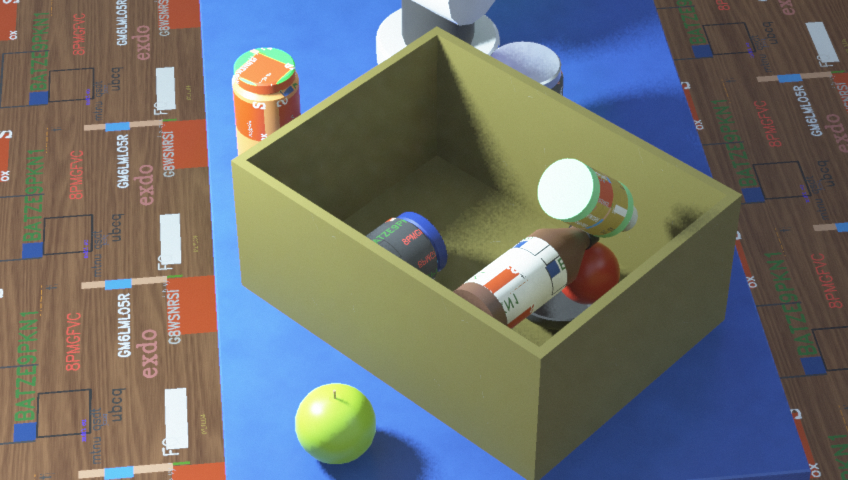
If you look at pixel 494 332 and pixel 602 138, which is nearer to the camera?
pixel 494 332

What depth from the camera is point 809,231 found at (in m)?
3.148

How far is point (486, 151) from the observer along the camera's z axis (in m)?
2.194

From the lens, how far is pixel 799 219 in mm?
3169

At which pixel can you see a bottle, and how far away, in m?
(586, 199), 1.901 m

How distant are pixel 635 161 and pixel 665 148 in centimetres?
25.4

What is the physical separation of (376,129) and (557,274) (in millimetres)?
305

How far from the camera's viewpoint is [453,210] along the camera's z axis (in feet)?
7.200

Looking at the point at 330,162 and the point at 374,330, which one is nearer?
the point at 374,330

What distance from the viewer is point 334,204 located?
2.154 m

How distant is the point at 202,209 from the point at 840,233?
99.4 cm

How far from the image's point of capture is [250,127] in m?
2.174

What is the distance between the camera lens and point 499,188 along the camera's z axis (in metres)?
2.212

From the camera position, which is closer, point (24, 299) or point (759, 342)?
point (759, 342)

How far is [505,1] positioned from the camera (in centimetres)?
248.1

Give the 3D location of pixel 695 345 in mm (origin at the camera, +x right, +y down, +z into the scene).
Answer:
(274, 106, 2048)

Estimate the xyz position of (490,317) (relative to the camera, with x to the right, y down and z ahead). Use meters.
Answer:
(0.060, 0.070, 1.837)

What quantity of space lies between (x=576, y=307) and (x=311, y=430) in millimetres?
339
